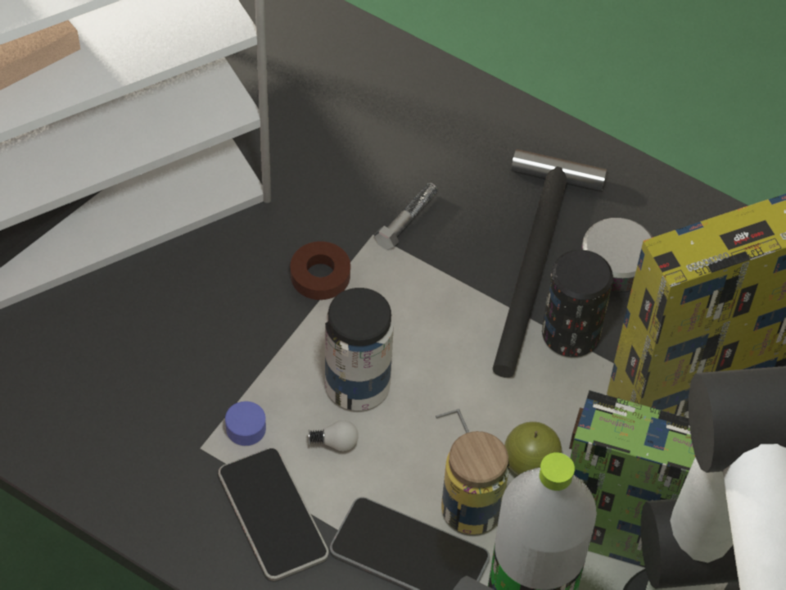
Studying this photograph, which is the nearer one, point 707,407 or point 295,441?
point 707,407

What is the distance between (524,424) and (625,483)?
0.622 ft

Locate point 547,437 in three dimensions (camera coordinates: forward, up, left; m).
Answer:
(2.001, -0.150, -0.163)

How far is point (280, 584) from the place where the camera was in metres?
1.956

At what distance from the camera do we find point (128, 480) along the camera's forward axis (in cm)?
201.9

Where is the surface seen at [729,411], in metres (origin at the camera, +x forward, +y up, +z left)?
(1.522, -0.093, -0.270)

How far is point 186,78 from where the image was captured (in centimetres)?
214.1

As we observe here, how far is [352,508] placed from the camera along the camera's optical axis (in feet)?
6.559

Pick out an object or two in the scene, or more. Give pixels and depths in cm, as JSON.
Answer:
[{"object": "can", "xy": [576, 302], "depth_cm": 203.2}, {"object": "bulb", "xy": [336, 435], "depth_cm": 202.4}]

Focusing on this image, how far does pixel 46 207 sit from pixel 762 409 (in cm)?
86.5

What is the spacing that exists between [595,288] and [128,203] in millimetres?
562

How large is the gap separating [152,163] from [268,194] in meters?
0.190

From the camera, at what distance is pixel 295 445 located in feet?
6.724

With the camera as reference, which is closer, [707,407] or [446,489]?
[707,407]

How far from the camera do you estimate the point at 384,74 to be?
7.718ft

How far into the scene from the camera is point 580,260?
6.727 feet

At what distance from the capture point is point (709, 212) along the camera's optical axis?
2247 mm

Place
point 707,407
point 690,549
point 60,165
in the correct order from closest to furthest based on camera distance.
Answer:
point 707,407
point 690,549
point 60,165
